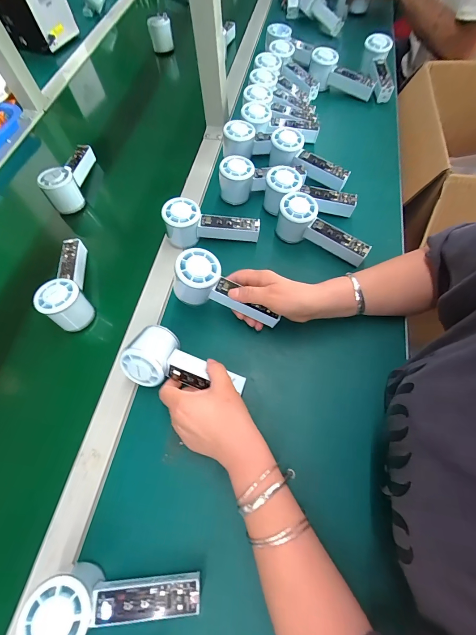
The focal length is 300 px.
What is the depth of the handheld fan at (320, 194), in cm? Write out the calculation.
Edges: (265, 191), (356, 195)
Actual span: about 15.7 cm
Span in pixels = sqrt((356 - 265)^2 + (195 - 191)^2) = 91 px
Depth = focal length * actual span / span in pixels = 300 * 15.7 / 91 = 51.8 cm
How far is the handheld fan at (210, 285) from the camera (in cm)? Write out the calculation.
Edges: (173, 285), (280, 316)
Actual span: about 15.2 cm
Span in pixels = sqrt((280 - 173)^2 + (316 - 285)^2) = 111 px
Depth = focal length * actual span / span in pixels = 300 * 15.2 / 111 = 41.1 cm
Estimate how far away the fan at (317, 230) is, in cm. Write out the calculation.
Edges: (278, 213), (370, 247)
Actual span: about 15.9 cm
Span in pixels = sqrt((370 - 278)^2 + (247 - 213)^2) = 98 px
Depth = focal length * actual span / span in pixels = 300 * 15.9 / 98 = 48.7 cm
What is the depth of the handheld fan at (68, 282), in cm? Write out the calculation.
Edges: (70, 238), (69, 332)
Actual span: about 14.1 cm
Span in pixels = sqrt((70 - 69)^2 + (332 - 238)^2) = 94 px
Depth = focal length * actual span / span in pixels = 300 * 14.1 / 94 = 45.0 cm
